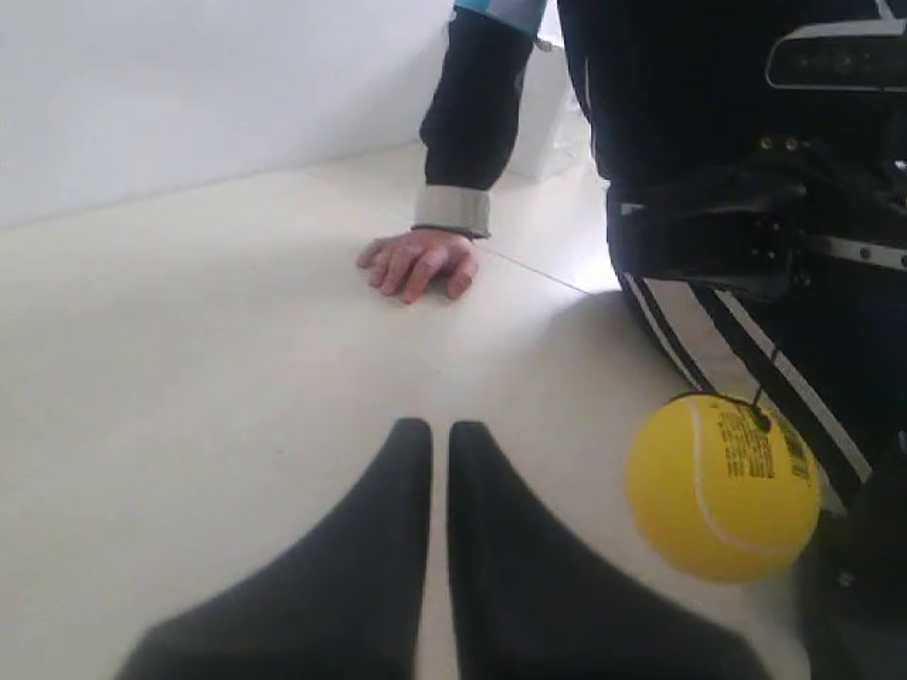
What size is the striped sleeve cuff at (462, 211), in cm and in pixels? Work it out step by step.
Physical size ~ 8.5 cm
Endpoints: (417, 205), (489, 215)
Apparent size = sqrt((489 - 417)**2 + (215 - 205)**2) = 73 px
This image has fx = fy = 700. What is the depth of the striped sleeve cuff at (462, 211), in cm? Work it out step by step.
Distance = focal length * physical size / apparent size = 700 * 8.5 / 73 = 81.5 cm
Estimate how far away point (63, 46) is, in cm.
57.2
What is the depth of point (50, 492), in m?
0.388
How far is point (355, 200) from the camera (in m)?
0.930
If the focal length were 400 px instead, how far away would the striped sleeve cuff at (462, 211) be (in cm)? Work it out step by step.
Distance = focal length * physical size / apparent size = 400 * 8.5 / 73 = 46.6 cm
